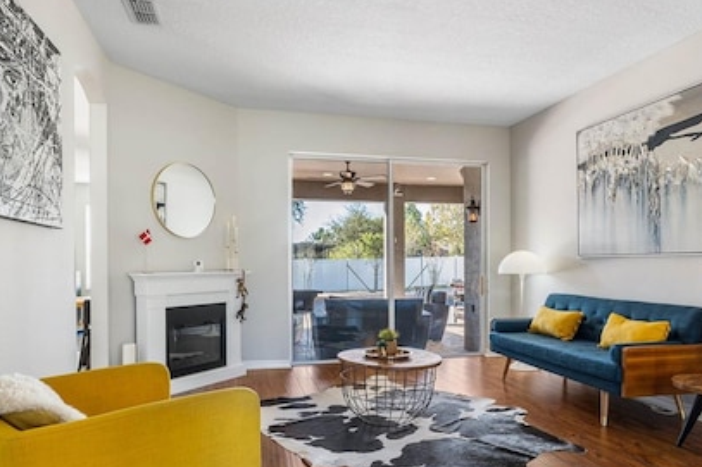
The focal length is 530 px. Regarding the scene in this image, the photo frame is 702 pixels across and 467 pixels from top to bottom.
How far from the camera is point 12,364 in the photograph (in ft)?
8.32

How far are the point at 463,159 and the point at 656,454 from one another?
161 inches

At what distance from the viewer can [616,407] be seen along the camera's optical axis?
13.3ft

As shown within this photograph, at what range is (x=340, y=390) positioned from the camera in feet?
15.5

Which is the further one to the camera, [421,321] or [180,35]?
[421,321]

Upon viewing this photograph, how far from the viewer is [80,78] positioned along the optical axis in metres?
4.10

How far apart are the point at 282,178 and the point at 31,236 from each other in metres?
3.27

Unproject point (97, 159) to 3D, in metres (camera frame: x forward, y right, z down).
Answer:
(4.61, -2.13, -0.61)

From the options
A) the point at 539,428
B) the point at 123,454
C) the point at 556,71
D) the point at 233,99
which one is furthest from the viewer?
the point at 233,99

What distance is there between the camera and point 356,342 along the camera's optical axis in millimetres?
6125

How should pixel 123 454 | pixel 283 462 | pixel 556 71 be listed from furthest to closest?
1. pixel 556 71
2. pixel 283 462
3. pixel 123 454

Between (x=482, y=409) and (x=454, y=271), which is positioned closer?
(x=482, y=409)

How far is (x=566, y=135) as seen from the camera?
5433 mm

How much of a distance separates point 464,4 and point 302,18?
3.55ft

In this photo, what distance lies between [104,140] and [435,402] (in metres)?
3.52

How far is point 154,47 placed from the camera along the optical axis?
4291 mm

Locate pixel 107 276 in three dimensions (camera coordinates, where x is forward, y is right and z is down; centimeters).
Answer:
(454, -204, 37)

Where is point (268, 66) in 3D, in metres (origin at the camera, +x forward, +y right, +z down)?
(4.60, -0.69, -1.40)

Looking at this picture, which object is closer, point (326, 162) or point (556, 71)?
point (556, 71)

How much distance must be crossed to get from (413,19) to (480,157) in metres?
3.06

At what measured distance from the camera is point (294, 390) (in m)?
4.71

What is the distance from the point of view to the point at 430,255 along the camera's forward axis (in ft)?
21.0

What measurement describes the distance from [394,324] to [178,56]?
3.59 metres
